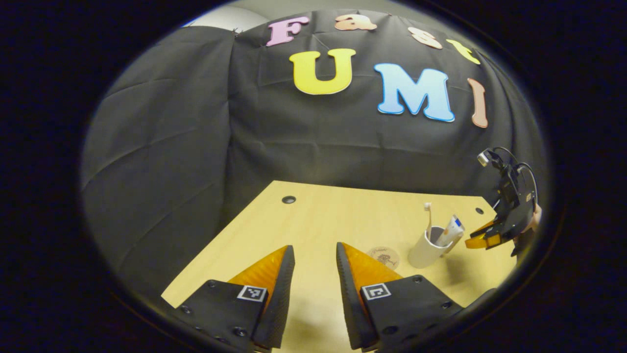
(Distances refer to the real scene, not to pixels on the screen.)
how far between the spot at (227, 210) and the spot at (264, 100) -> 35.7 inches.
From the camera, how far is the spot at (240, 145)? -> 35.6 inches.
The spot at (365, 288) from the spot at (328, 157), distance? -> 29.9 inches.
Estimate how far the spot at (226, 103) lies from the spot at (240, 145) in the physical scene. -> 14.9 inches.
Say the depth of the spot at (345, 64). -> 23.2 inches.
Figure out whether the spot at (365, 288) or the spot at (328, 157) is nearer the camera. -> The spot at (365, 288).
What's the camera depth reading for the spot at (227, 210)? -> 40.6 inches.
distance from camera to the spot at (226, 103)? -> 32.7 inches.
